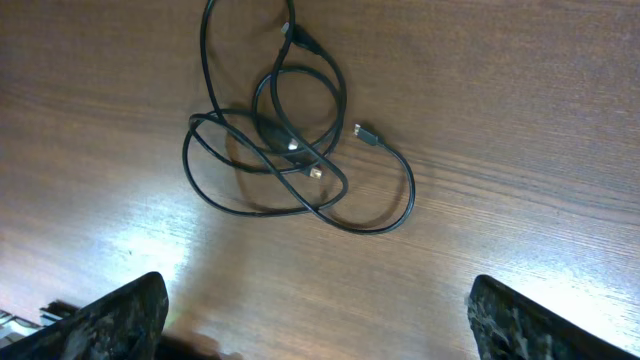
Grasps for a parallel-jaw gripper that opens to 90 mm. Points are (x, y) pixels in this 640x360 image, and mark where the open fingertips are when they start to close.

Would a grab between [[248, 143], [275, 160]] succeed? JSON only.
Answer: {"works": false, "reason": "too_narrow"}

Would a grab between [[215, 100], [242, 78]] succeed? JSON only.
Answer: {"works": false, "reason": "misses"}

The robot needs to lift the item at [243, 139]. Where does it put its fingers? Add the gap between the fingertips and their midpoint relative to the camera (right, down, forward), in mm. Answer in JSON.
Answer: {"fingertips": [[262, 166], [274, 147]], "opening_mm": 27, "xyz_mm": [-55, -24, 363]}

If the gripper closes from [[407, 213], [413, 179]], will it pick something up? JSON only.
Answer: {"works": false, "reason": "too_narrow"}

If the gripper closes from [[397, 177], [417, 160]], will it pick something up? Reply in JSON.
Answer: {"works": true}

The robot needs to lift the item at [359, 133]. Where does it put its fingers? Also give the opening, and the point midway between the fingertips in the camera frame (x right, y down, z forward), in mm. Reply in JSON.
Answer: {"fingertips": [[394, 175], [423, 170]], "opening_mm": 30, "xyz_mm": [93, -6, 330]}

